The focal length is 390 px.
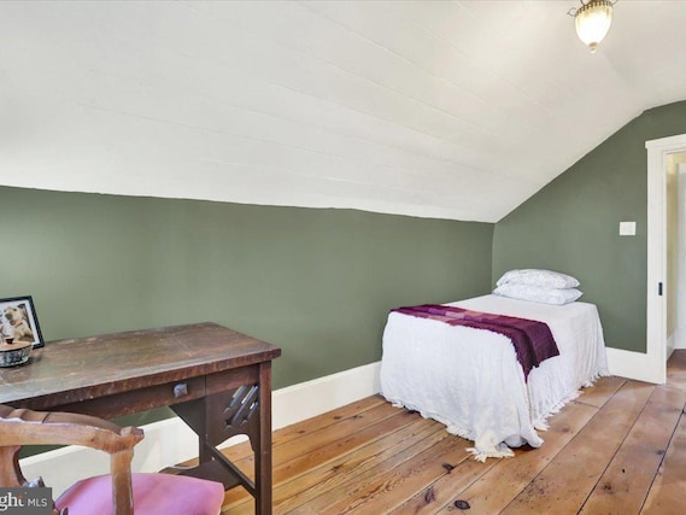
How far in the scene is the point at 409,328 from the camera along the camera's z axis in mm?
2761

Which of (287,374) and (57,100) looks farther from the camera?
(287,374)

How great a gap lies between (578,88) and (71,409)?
3067mm

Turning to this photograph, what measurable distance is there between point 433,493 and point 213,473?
994 millimetres

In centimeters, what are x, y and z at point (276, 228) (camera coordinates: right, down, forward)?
(-41, -18, 245)

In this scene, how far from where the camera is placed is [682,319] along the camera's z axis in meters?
4.11

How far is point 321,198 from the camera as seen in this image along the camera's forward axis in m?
2.57

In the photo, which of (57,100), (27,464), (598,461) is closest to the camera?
(57,100)

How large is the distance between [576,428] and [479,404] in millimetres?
705

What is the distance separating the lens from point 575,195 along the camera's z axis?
11.8ft

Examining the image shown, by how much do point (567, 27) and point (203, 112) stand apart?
1.81m

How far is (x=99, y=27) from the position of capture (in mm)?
1212

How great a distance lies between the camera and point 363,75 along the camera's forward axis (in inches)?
69.4

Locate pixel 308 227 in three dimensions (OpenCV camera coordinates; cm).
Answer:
(-23, -20, 261)

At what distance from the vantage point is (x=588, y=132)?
3.17 m

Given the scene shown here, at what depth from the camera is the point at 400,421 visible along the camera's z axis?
2550 mm

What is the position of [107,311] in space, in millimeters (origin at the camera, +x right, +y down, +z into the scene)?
(-1099, 254, 1879)

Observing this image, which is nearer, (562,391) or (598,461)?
(598,461)

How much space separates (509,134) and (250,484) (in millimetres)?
2564

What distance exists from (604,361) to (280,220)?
307 centimetres

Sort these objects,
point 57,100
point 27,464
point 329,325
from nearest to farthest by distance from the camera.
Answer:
point 57,100 → point 27,464 → point 329,325

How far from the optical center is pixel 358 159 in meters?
2.31

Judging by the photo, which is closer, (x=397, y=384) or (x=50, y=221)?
(x=50, y=221)
